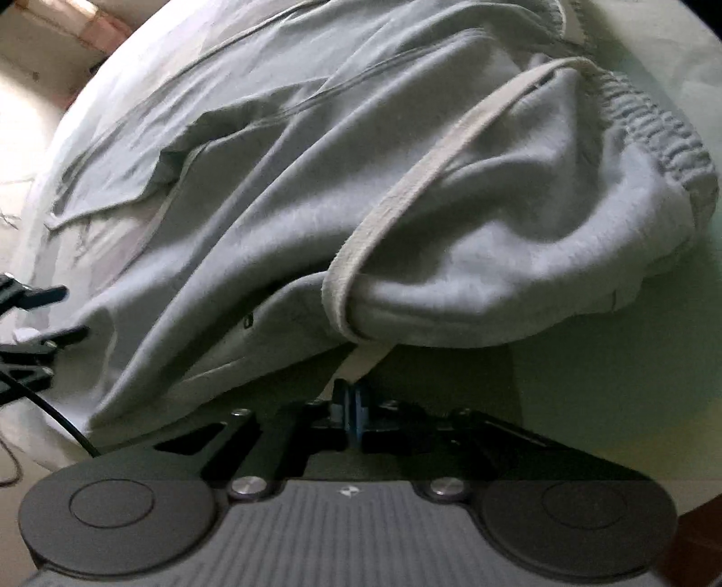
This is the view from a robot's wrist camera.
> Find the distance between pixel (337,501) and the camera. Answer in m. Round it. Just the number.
0.05
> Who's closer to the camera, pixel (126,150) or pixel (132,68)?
pixel (126,150)
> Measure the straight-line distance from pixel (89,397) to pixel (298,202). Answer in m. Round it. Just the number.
0.31
